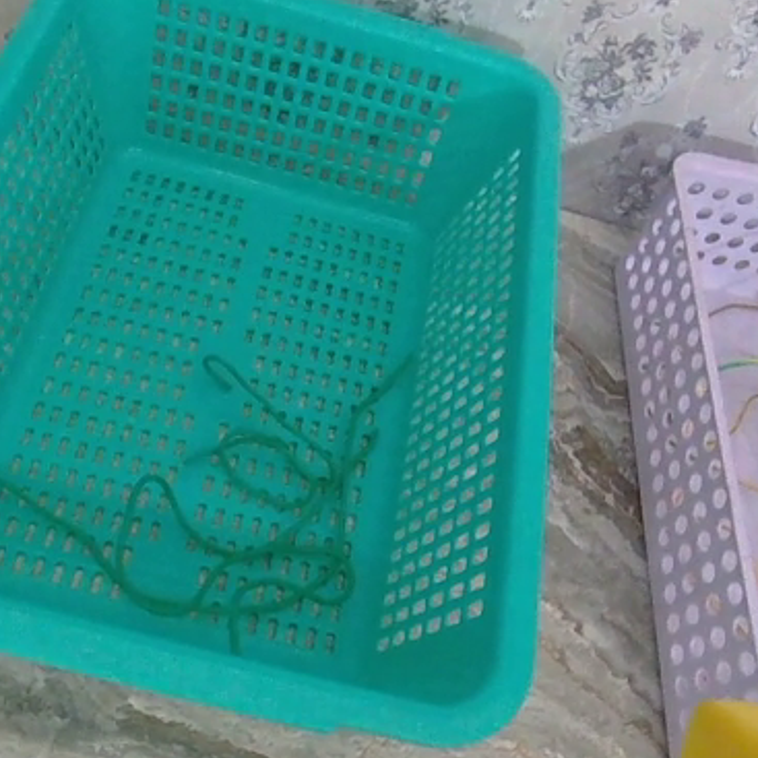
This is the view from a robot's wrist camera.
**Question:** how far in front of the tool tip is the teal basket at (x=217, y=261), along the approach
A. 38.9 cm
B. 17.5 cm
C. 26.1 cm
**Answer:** A.

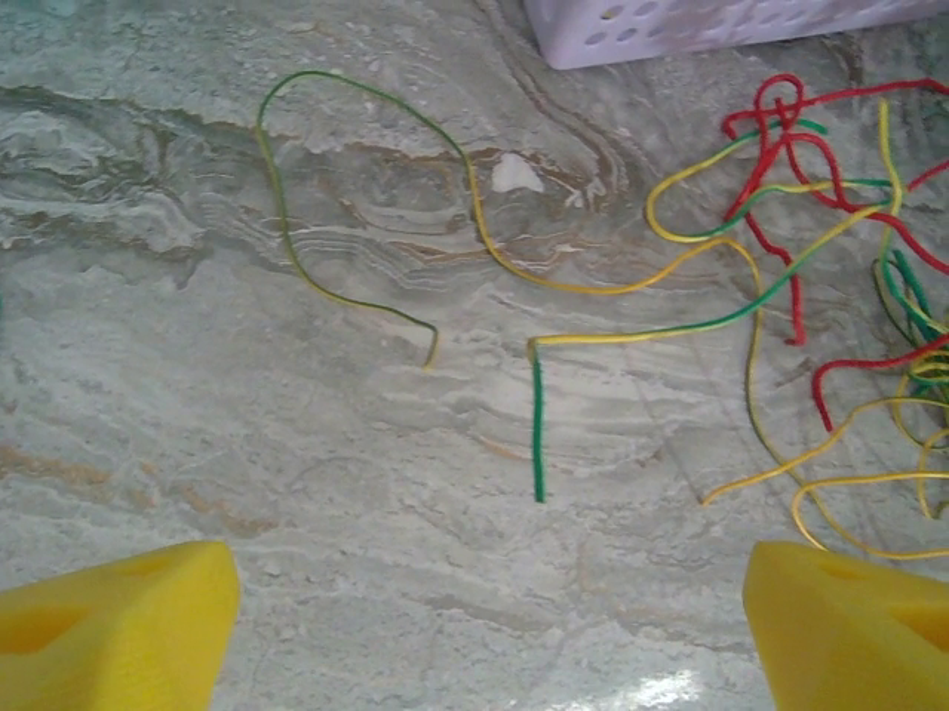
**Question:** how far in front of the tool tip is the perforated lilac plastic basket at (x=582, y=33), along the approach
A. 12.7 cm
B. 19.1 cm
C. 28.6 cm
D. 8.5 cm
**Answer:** B.

